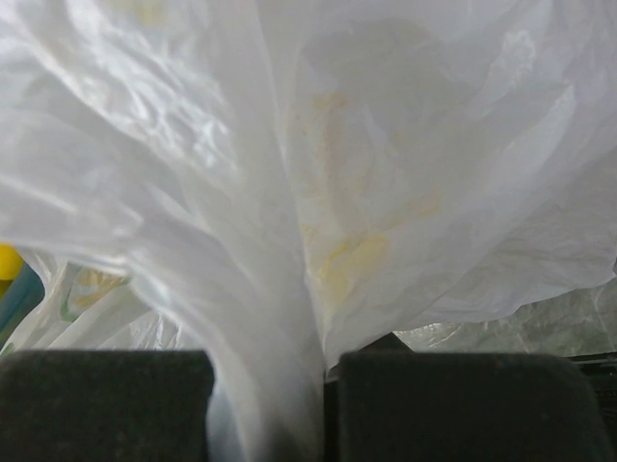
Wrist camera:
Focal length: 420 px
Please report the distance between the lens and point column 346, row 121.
Roughly 22.5 cm.
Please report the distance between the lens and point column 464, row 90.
Roughly 21.5 cm.
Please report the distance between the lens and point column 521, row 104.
Roughly 20.5 cm.
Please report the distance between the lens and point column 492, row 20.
Roughly 20.6 cm.
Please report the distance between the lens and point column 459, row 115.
Roughly 21.6 cm.
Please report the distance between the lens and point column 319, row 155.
Roughly 22.0 cm.
